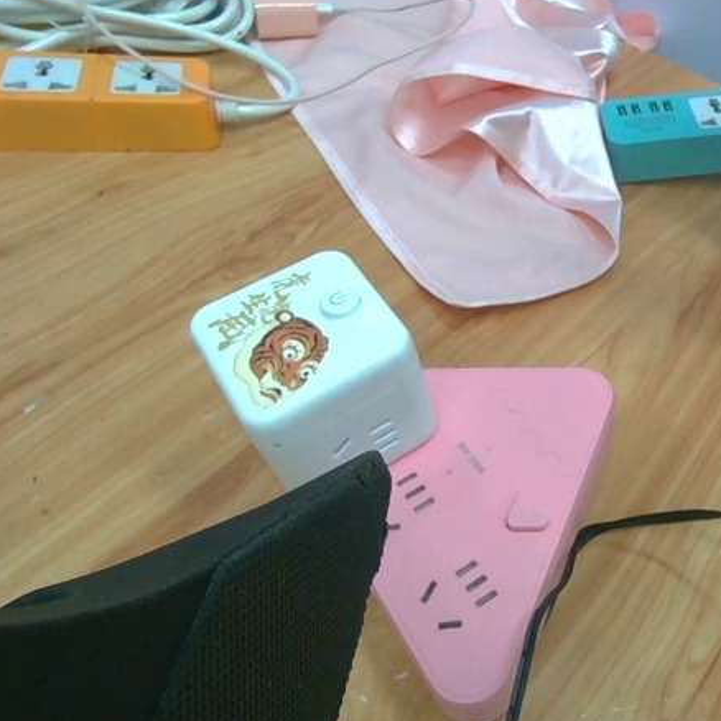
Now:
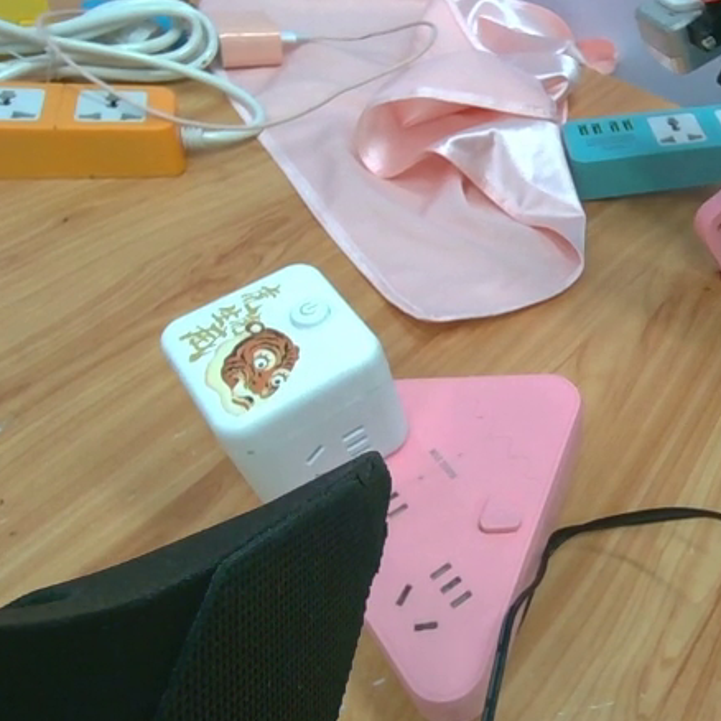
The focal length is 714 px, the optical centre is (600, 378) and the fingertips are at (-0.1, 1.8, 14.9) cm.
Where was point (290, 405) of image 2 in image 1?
[318, 398]
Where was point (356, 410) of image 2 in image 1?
[384, 403]
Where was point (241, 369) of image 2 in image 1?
[269, 360]
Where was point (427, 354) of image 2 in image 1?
[457, 340]
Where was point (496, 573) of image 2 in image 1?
[522, 573]
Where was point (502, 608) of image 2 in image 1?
[528, 609]
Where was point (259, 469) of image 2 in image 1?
[284, 461]
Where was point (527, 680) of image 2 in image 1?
[550, 680]
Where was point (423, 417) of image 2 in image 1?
[452, 409]
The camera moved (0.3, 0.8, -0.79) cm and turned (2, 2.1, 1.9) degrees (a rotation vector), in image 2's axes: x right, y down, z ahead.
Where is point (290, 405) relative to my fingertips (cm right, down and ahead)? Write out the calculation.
Same point in image 1: (318, 398)
Lens distortion: small
Without the rotation = (318, 398) rotated by (-2, -2.1, -1.9) degrees = (288, 433)
Parallax in y = 433 - 405 = 28 px
Pixels from centre = 433 - 378 = 55 px
Depth = (focal length * move down - pixels from centre * move ahead) / parallax = (714 * 0.8 - 55 * (-0.79)) / 28 = (571.2 - (-43.45)) / 28 = 614.65 / 28 = 22.0 cm
Right of the camera = (x - centre x) * depth / focal length = (290 - 600) * 22.0 / 714 = -9.6 cm
Down from the camera = (y - centre y) * depth / focal length = (405 - 378) * 22.0 / 714 = 0.8 cm
Offset = (right, down, depth) - fingertips = (-9.6, 0.8, 22.0) - (-0.1, 1.8, 14.9) = (-9.5, -1.0, 7.1) cm
Between the fingers? no
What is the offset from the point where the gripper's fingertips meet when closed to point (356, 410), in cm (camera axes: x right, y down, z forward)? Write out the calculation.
Same point in image 1: (384, 403)
Lens distortion: small
Without the rotation = (384, 403) rotated by (-2, -2.1, -1.9) degrees = (356, 436)
Parallax in y = 436 - 410 = 26 px
Pixels from centre = 436 - 378 = 58 px
Depth = (focal length * move down - pixels from centre * move ahead) / parallax = (714 * 0.8 - 58 * (-0.79)) / 26 = (571.2 - (-45.82)) / 26 = 617.02 / 26 = 23.7 cm
Right of the camera = (x - centre x) * depth / focal length = (356 - 600) * 23.7 / 714 = -8.1 cm
Down from the camera = (y - centre y) * depth / focal length = (410 - 378) * 23.7 / 714 = 1.1 cm
Offset = (right, down, depth) - fingertips = (-8.1, 1.1, 23.7) - (-0.1, 1.8, 14.9) = (-8.0, -0.7, 8.8) cm
Between the fingers? no
